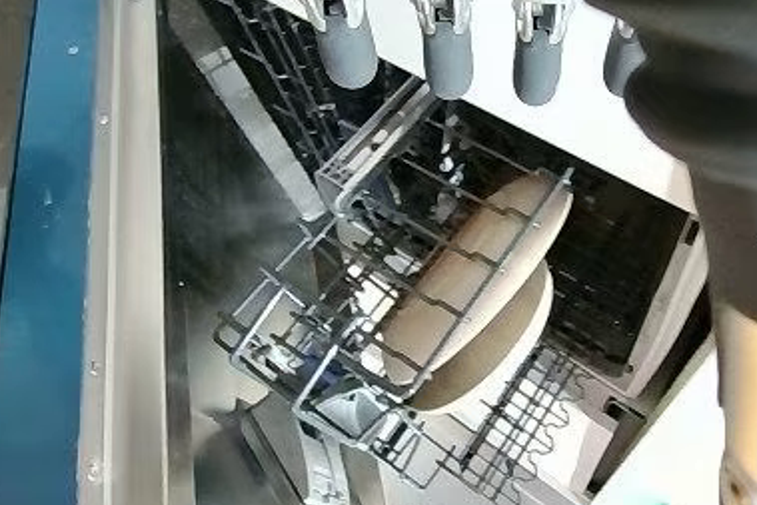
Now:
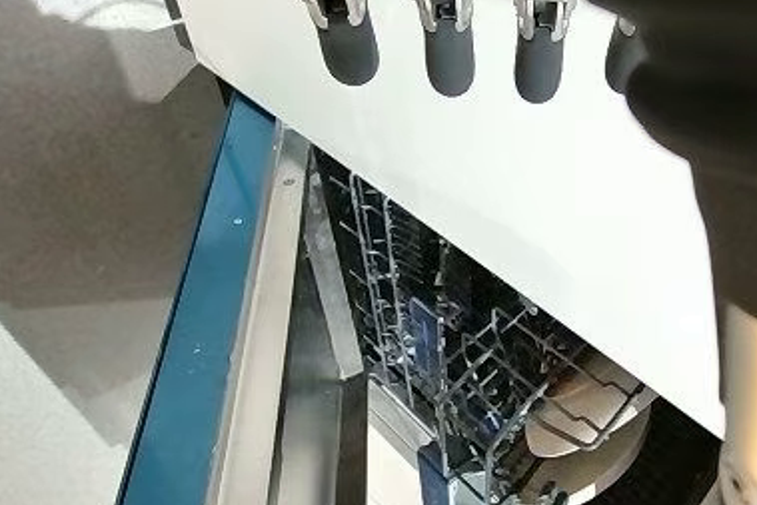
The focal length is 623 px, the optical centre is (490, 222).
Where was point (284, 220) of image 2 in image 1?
[138, 39]
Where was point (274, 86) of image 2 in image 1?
out of view
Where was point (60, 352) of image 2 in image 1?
out of view
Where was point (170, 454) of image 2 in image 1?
[38, 314]
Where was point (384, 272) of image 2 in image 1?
[300, 91]
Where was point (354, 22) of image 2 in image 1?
on the gripper
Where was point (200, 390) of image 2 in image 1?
[61, 241]
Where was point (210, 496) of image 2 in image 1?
[92, 350]
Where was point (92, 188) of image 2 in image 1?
out of view
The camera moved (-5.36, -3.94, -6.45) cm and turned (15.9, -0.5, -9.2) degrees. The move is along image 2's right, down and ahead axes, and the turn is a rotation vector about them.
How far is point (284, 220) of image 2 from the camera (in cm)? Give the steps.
In image 1: (138, 39)
Lens distortion: small
Without the rotation = (138, 39) rotated by (-15.9, 0.5, 9.2) degrees = (181, 167)
Parallax in x = 181 - 284 = -103 px
Pixels from centre = 181 - 490 = -309 px
Depth = (focal length * move right - pixels from centre * move ahead) / parallax = (623 * (-5.36) - (-309) * (-6.45)) / (-103) = (-3339.28 - 1993.05) / (-103) = -5332.33 / (-103) = 51.8 cm
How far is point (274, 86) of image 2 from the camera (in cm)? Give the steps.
In image 1: out of view, so can't triangulate
Depth ≈ 55.7 cm
